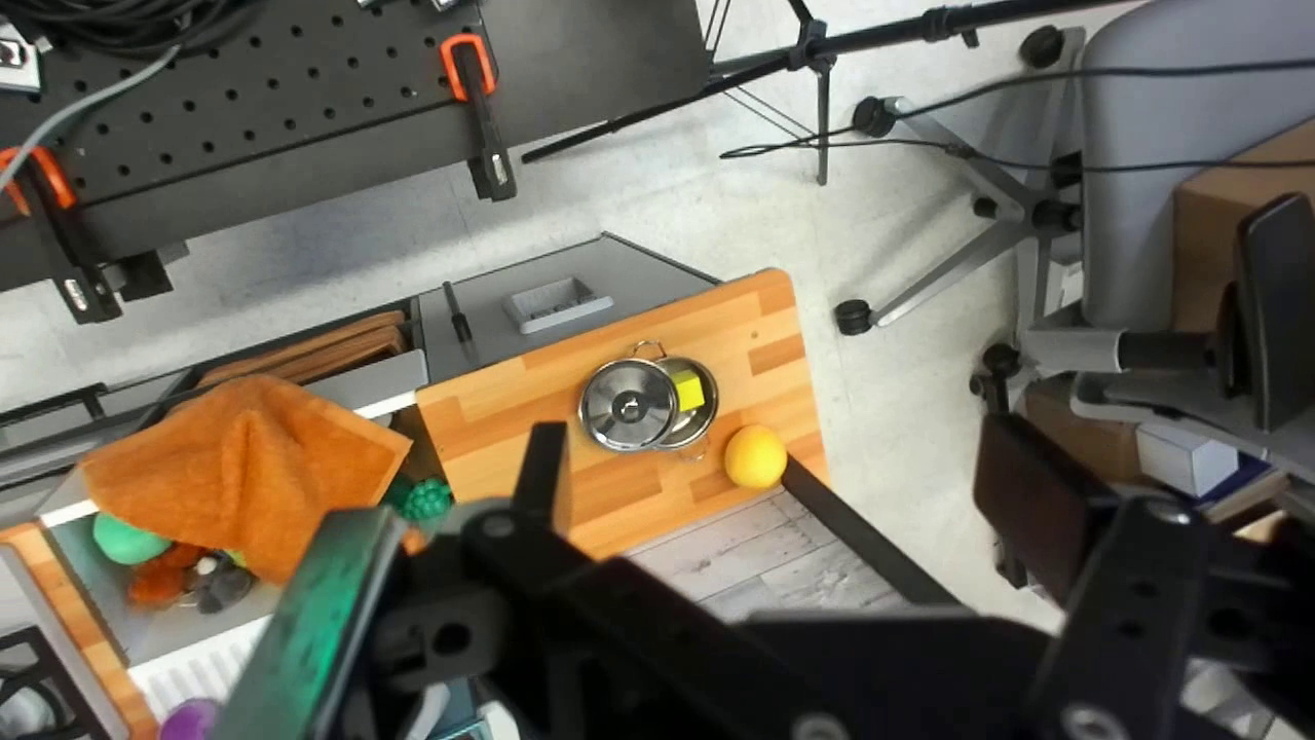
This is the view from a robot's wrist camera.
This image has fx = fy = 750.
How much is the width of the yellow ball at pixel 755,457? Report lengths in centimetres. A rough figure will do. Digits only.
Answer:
7
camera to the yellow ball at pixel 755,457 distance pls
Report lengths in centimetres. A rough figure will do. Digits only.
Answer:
77
